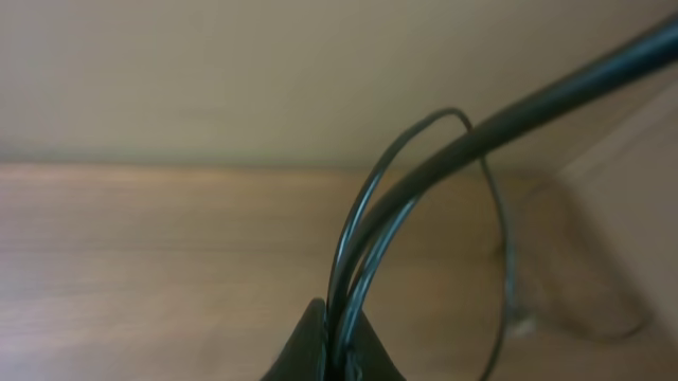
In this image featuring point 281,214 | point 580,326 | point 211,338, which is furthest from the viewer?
point 580,326

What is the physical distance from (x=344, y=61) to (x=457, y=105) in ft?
0.520

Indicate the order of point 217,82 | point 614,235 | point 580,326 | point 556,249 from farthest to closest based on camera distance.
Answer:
point 614,235 > point 556,249 > point 580,326 > point 217,82

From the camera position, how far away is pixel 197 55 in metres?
0.296

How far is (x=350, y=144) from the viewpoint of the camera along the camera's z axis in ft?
1.401

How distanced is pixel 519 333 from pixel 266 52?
0.400m

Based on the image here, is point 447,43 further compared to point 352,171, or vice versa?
point 352,171

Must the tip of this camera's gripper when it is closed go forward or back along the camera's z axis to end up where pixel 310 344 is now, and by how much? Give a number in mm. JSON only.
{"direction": "back", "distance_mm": 29}

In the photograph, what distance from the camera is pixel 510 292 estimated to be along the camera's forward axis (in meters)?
0.413

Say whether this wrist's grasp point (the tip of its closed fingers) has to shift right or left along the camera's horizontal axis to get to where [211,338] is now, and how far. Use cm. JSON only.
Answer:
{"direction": "left", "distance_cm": 10.6}

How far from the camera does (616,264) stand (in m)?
0.502

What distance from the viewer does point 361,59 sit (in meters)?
0.331

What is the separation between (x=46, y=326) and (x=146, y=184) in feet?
0.487

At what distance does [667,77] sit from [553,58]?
0.650ft

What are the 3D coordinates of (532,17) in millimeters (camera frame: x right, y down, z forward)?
(189, -165, 326)

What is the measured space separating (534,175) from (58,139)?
25.54 inches

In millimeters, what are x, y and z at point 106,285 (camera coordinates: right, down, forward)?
(-197, 82, 293)

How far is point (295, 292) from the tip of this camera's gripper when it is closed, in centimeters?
25.5

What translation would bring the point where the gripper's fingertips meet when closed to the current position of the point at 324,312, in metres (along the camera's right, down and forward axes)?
(-0.002, -0.004, -0.009)

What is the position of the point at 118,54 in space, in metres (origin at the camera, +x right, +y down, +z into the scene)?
(-0.179, -0.112, 0.281)

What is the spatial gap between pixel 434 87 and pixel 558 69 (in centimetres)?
14.9

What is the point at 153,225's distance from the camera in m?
0.335

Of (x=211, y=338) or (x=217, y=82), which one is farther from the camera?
(x=217, y=82)

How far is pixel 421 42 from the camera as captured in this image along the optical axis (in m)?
0.326

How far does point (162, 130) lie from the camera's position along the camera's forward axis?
1.160 feet

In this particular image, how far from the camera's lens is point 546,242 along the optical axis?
0.484 metres
